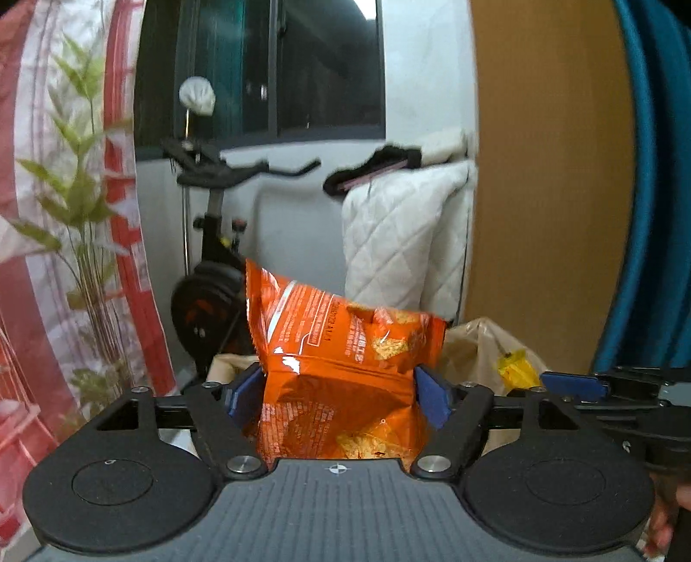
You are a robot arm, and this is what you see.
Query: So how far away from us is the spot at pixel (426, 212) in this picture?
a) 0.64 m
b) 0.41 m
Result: a
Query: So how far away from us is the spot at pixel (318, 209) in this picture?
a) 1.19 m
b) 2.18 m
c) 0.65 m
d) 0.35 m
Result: a
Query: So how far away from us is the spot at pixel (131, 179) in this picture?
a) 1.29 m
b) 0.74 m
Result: b
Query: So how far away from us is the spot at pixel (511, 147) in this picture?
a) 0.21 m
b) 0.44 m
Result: b
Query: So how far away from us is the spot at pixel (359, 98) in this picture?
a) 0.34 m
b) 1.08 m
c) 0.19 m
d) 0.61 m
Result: b
